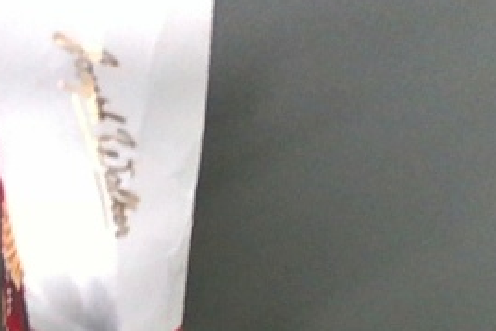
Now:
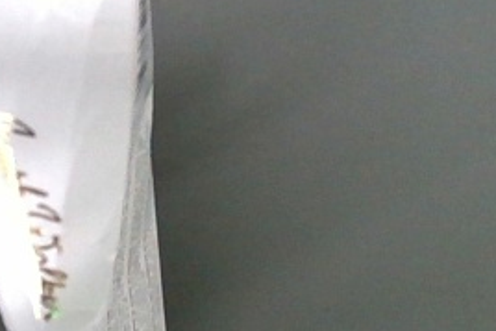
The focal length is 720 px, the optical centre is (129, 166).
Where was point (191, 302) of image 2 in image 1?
[292, 273]
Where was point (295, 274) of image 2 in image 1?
[407, 247]
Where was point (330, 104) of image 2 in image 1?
[456, 55]
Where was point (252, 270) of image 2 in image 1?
[361, 241]
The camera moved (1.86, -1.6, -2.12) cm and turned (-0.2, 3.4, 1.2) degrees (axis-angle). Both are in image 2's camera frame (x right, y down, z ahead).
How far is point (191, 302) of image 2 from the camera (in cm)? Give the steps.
Match in image 1: (292, 273)
Lens distortion: small
With the camera's turn undone = (292, 273) rotated by (0.2, -3.4, -1.2) degrees = (250, 266)
Parallax in x = 250 - 191 = 59 px
Pixels from centre = 250 - 129 = 121 px
Depth = (focal length * move right - pixels from centre * move ahead) / parallax = (720 * 1.86 - 121 * (-2.12)) / 59 = (1339.2 - (-256.52)) / 59 = 1595.72 / 59 = 27.0 cm
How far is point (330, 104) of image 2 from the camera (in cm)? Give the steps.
Match in image 1: (456, 55)
Lens distortion: small
With the camera's turn undone = (456, 55) rotated by (0.2, -3.4, -1.2) degrees = (404, 49)
Parallax in x = 404 - 330 = 74 px
Pixels from centre = 404 - 129 = 275 px
Depth = (focal length * move right - pixels from centre * move ahead) / parallax = (720 * 1.86 - 275 * (-2.12)) / 74 = (1339.2 - (-583)) / 74 = 1922.2 / 74 = 26.0 cm
